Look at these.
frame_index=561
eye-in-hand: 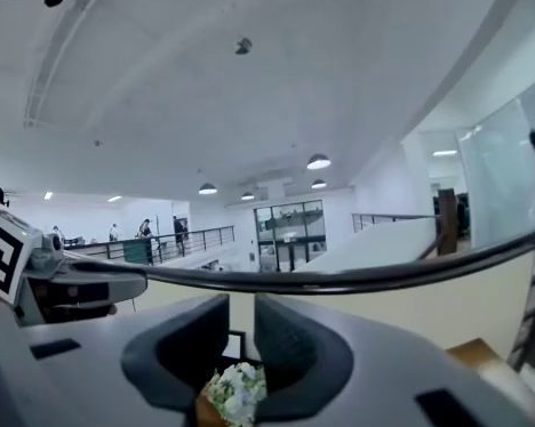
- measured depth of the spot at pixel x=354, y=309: 0.4 meters
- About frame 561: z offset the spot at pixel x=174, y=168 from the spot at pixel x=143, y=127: 1.7 meters
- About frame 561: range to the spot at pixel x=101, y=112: 2.0 meters
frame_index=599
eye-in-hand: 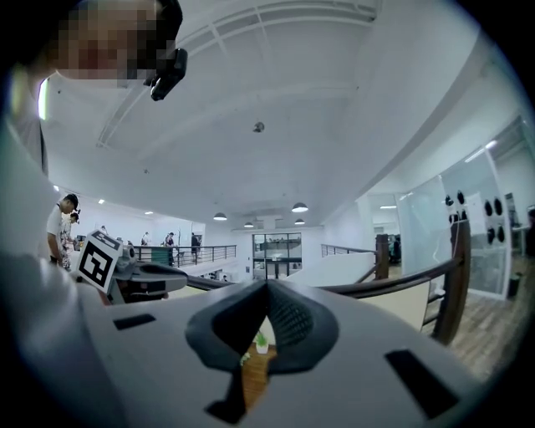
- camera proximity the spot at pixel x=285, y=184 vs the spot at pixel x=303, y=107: The spot at pixel x=303, y=107
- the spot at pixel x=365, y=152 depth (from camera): 1.7 meters
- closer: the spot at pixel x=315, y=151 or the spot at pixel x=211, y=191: The spot at pixel x=315, y=151
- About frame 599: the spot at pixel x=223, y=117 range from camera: 2.0 meters
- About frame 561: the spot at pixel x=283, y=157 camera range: 5.2 meters
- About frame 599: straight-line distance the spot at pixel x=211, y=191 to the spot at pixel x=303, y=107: 4.1 meters
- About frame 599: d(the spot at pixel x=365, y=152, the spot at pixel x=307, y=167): 2.0 meters
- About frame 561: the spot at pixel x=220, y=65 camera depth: 2.1 meters
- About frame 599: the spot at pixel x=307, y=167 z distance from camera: 3.6 meters
